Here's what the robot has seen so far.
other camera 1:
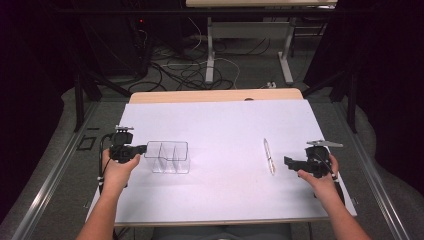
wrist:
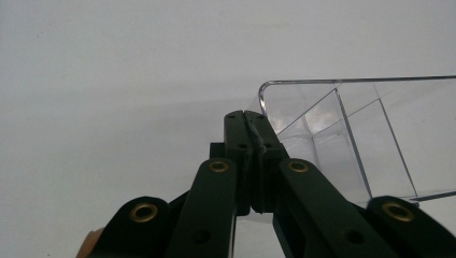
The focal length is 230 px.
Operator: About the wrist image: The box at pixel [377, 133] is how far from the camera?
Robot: 22.9 cm
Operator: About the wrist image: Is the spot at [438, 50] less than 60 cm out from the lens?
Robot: Yes
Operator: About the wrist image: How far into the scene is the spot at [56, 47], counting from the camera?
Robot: 19.5 cm
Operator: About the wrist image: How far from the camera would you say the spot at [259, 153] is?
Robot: 8.4 cm
